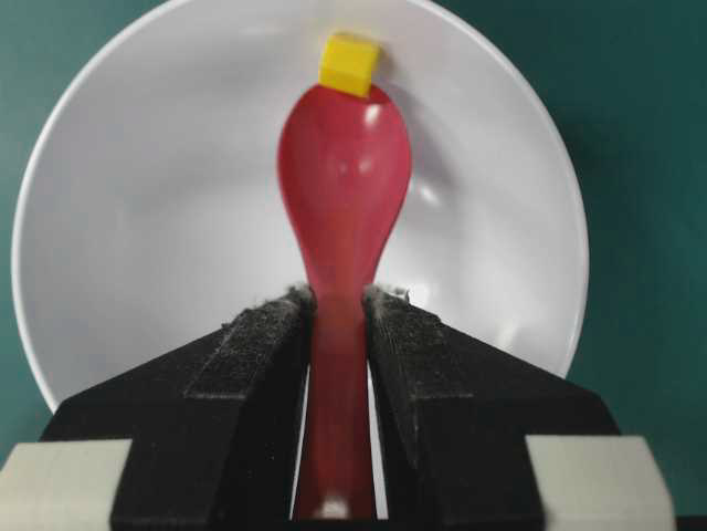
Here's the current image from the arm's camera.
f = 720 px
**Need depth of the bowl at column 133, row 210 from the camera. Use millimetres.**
216 mm

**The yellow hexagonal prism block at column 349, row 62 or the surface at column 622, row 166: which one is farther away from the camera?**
The surface at column 622, row 166

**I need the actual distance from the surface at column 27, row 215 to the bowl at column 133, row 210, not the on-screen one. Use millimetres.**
35 mm

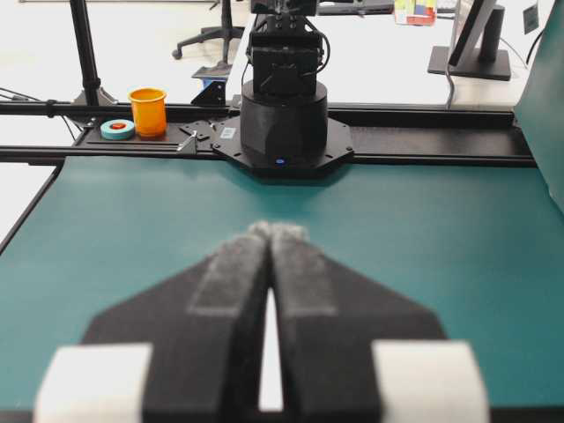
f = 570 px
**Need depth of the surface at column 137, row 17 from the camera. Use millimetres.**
3682 mm

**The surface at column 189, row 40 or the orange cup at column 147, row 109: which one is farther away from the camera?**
The surface at column 189, row 40

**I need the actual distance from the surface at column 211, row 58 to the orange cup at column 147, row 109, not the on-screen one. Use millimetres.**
2297 mm

